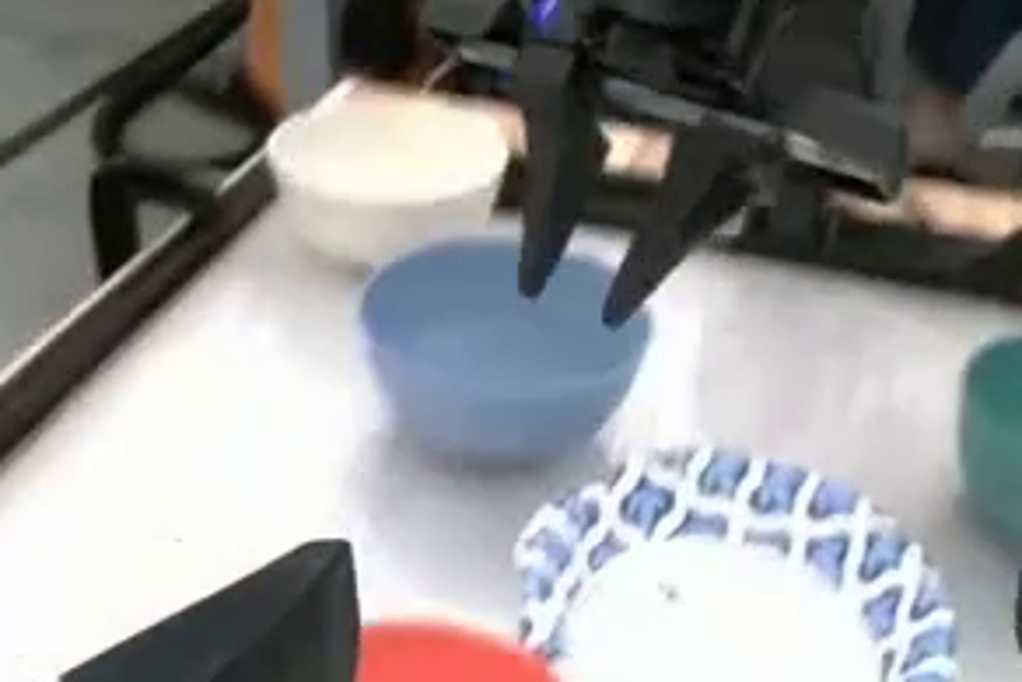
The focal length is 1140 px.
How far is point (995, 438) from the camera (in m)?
0.52
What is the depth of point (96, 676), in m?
0.08
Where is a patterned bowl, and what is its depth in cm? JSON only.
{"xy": [733, 599], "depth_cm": 53.0}
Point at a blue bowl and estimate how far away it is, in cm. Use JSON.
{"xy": [460, 389], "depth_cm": 53.0}
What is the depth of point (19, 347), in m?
1.68
